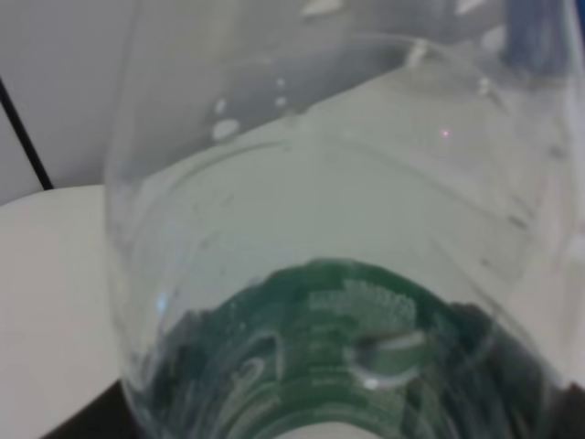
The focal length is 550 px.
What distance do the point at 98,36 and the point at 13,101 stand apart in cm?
5.3

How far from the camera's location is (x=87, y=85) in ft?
0.964

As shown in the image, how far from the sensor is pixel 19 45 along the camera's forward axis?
26.9 cm

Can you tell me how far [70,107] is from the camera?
295mm

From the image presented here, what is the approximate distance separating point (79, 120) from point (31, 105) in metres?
0.024

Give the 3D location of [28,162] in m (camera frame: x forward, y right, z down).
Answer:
(0.296, -0.139, -0.028)

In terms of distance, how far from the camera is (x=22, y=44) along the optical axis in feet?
0.883

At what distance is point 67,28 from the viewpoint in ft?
0.905

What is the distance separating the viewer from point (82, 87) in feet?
0.961

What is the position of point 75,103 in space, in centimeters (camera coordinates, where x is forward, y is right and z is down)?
(29.5, -11.4, -5.9)

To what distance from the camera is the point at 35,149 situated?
29.6 centimetres

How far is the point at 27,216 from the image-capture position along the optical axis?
274 millimetres

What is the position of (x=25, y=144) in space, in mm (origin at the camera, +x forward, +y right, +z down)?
(292, -139, -37)

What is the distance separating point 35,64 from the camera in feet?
0.907
